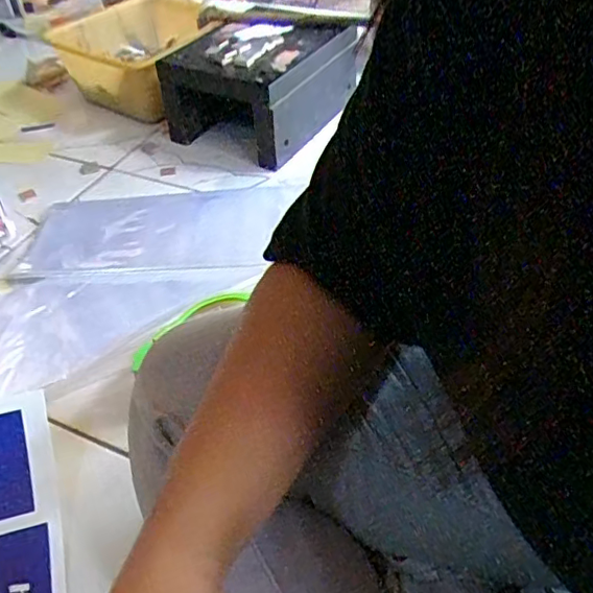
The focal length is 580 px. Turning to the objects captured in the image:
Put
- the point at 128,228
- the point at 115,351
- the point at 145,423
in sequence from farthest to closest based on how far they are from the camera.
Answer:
1. the point at 128,228
2. the point at 115,351
3. the point at 145,423

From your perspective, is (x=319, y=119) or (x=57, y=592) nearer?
(x=57, y=592)

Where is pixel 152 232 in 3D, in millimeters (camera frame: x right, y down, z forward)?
(-190, -85, 771)

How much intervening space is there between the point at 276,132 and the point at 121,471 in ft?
1.721

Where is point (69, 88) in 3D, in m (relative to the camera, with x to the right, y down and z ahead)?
(-0.424, -0.389, 1.086)

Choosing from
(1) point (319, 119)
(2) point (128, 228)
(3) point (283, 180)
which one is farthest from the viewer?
(1) point (319, 119)

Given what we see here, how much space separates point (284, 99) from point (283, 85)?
2.0 centimetres

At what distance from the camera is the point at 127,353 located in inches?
25.06

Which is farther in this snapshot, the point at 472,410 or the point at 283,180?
the point at 283,180

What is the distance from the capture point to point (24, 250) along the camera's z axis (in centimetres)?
77.6

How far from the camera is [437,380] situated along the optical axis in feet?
1.234

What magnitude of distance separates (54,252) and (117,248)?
0.087 metres

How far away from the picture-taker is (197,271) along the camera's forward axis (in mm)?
730

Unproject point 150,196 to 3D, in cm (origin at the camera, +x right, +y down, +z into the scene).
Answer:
(-21.1, -14.5, 84.3)

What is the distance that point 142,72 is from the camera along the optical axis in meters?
1.021

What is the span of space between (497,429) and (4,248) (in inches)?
25.96

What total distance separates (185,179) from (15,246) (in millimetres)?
254

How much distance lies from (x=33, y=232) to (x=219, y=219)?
26.0 centimetres

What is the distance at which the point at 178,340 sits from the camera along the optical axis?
394 mm

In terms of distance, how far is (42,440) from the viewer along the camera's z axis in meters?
0.531

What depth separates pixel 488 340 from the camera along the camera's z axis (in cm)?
37.5

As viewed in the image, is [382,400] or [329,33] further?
[329,33]

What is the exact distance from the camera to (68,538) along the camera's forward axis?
0.496m
